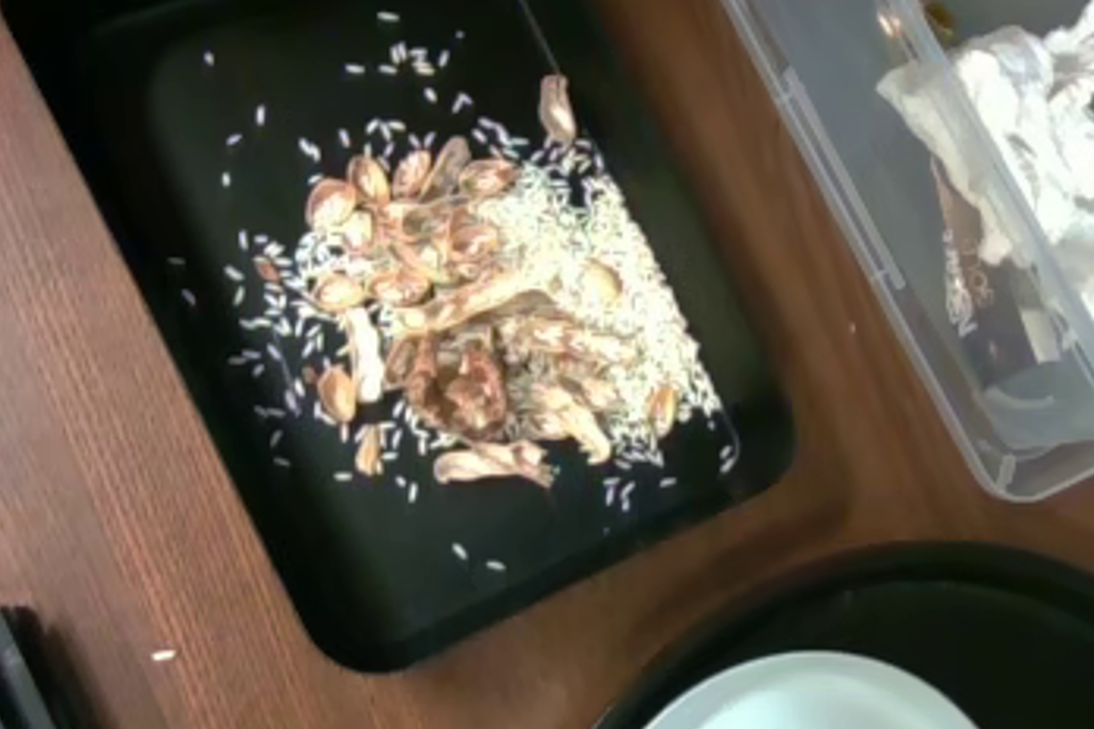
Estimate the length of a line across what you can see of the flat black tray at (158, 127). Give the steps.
Actual size ≈ 20.1 cm
Edge pixels: (163, 332), (640, 98)
Size in pixels = √((640 − 163)² + (332 − 98)²) = 531 px
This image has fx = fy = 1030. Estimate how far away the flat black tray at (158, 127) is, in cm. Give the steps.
Distance = focal length × actual size ÷ size in pixels = 1030 × 20.1 ÷ 531 = 39.0 cm
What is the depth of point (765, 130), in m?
0.433
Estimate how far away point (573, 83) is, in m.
0.409
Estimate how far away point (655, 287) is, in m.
0.408
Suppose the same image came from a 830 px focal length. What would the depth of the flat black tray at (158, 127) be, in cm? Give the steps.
Distance = focal length × actual size ÷ size in pixels = 830 × 20.1 ÷ 531 = 31.4 cm
